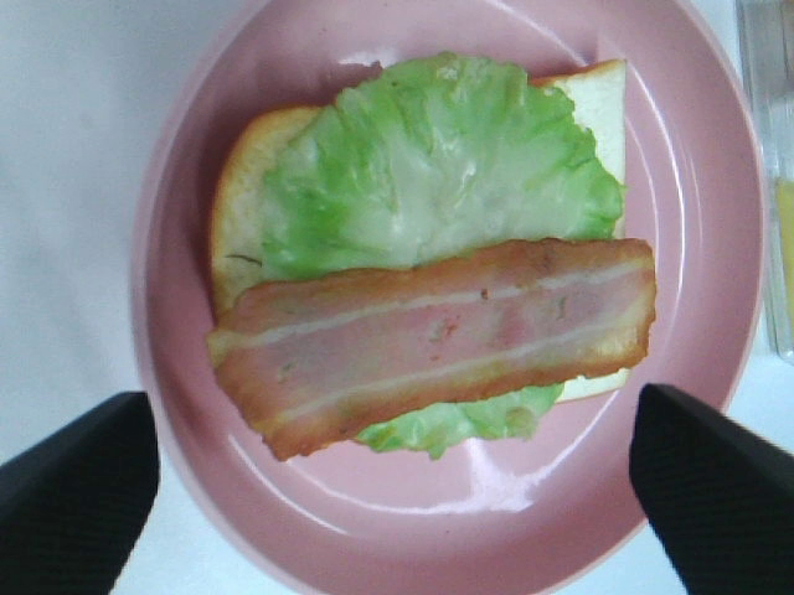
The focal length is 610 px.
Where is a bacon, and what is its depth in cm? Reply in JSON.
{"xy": [324, 358], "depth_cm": 16.1}
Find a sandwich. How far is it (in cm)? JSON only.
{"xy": [417, 242], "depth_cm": 16.7}
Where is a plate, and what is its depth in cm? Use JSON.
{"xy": [509, 515], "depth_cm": 22.1}
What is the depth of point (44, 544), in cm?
8.4
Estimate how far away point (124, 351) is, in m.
0.173
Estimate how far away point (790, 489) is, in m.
0.081
